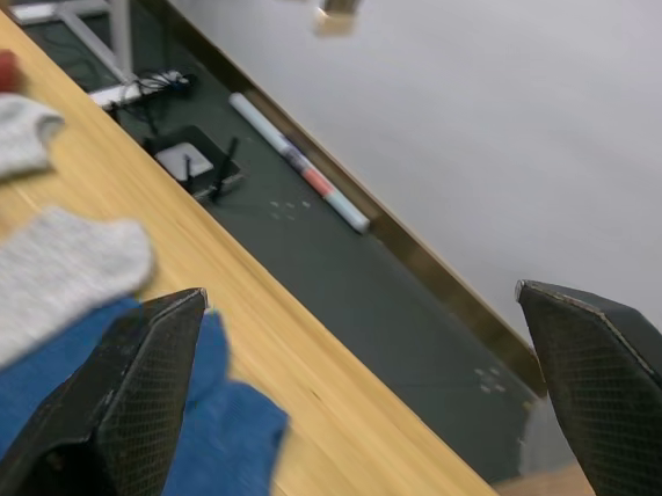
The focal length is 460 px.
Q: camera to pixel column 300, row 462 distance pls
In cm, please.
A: Roughly 27.9 cm.
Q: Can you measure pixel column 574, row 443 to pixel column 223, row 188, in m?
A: It comes to 1.155 m.
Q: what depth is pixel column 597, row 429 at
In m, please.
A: It's 0.076 m away.
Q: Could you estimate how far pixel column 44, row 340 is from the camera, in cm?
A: It's 28.0 cm away.
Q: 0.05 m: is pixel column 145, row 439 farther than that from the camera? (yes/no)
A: yes
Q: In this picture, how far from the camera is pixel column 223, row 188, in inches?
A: Somewhere near 46.3 in.
